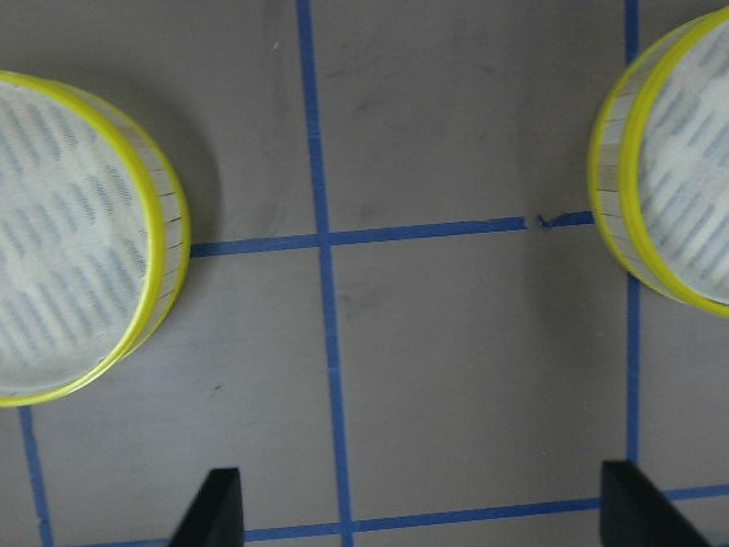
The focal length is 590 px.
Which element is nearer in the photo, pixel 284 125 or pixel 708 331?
pixel 284 125

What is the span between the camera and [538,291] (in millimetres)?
462

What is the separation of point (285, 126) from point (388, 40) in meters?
0.099

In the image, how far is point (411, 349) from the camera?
468 millimetres

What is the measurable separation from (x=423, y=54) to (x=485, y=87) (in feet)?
0.172

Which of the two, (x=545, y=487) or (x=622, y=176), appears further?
(x=545, y=487)

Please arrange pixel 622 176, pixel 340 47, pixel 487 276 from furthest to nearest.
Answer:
pixel 487 276 > pixel 340 47 > pixel 622 176

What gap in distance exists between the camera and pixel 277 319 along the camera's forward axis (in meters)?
0.463

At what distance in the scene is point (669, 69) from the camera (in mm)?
379

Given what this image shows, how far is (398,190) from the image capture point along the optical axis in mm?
445

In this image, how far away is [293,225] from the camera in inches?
17.69

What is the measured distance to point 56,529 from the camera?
49.2 cm

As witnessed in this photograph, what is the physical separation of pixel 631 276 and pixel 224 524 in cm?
41.4

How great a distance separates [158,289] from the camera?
15.59 inches

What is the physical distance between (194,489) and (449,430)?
21.4cm

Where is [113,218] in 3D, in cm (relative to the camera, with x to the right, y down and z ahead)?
(-17.5, -3.9, 41.4)

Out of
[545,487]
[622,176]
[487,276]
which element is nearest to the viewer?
[622,176]

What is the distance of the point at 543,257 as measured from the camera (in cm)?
45.7

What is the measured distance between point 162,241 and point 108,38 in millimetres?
160

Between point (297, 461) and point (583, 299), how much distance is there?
265mm

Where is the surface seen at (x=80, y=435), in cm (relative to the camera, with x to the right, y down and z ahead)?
(-22.6, 12.9, 47.7)

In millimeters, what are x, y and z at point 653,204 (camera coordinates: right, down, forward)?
(214, -51, 429)
